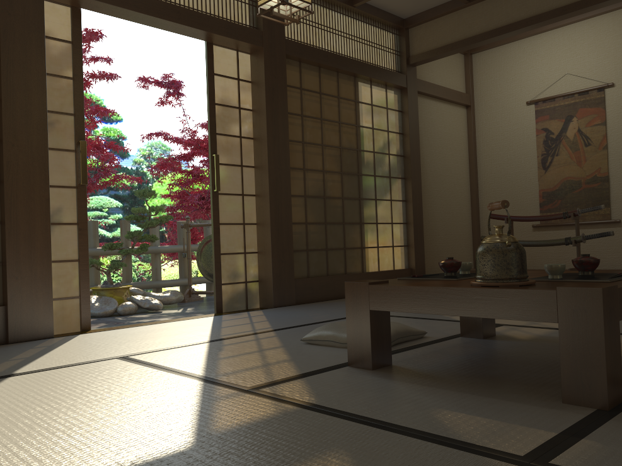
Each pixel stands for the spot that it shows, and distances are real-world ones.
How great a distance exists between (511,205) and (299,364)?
519 cm

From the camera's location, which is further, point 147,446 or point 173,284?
point 173,284

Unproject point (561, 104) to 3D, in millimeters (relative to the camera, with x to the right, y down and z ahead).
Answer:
(2855, -1460, 6381)

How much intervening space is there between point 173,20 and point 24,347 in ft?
8.32

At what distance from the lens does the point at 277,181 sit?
189 inches

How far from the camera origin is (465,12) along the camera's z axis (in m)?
5.75

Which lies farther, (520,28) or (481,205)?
(481,205)

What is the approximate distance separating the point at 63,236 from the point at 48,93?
0.96 metres

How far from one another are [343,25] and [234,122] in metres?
1.73

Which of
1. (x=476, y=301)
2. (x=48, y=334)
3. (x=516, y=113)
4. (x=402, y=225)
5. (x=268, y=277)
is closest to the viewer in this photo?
(x=476, y=301)

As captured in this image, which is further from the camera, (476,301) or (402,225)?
(402,225)

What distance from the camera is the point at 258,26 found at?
4822mm

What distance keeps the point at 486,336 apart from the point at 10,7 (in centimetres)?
336

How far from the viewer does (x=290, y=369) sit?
7.50ft

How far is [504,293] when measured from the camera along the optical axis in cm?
181

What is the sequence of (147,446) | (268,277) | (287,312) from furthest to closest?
(268,277)
(287,312)
(147,446)

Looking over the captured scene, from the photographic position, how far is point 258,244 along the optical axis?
486 cm

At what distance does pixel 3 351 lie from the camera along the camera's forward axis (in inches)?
119

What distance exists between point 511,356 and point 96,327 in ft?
11.6

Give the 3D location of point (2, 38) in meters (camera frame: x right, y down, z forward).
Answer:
(-1.85, -1.17, 3.35)

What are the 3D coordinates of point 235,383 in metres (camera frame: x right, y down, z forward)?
(-0.28, 0.56, 2.09)

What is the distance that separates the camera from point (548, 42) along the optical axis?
650 centimetres

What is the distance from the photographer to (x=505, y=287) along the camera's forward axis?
73.2 inches
